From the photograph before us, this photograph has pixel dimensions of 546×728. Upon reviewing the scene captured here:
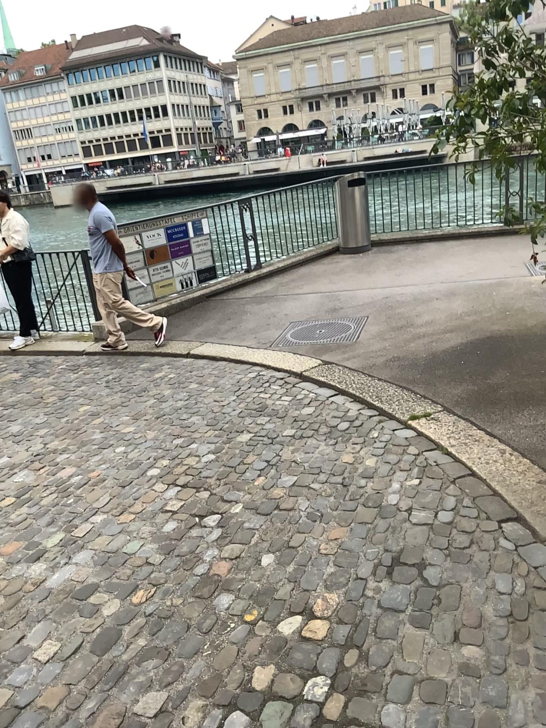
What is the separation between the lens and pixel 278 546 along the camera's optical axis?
106 inches

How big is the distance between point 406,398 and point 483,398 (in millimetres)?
508

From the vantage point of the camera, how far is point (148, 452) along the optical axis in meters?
3.86

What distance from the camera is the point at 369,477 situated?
10.5 feet

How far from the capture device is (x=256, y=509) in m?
3.03

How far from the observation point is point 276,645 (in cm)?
211

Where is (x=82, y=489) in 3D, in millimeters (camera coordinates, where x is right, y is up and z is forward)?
(-1080, -759, 3455)

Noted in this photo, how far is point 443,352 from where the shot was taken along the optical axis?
4770 mm

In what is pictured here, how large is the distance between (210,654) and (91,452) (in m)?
2.13

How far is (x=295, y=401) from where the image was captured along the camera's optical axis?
4496 mm

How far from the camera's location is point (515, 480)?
2.96 meters

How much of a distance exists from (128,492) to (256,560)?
106 centimetres

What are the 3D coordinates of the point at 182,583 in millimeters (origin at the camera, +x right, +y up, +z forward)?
(-372, -942, 2514)

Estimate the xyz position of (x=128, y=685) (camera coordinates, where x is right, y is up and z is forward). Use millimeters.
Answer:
(-479, -1097, 2018)

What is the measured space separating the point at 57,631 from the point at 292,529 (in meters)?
1.07

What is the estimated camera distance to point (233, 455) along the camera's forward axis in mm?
3678
